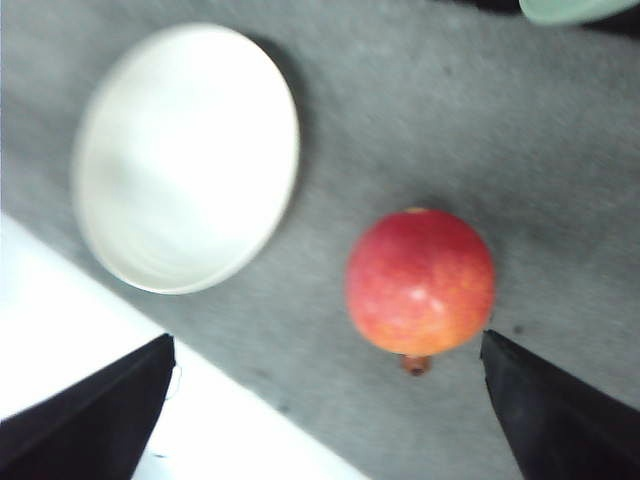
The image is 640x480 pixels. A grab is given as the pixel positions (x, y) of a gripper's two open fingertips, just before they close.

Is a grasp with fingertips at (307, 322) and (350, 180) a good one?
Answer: No

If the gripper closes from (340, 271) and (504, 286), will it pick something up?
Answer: Yes

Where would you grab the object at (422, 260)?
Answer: [[416, 197], [418, 365]]

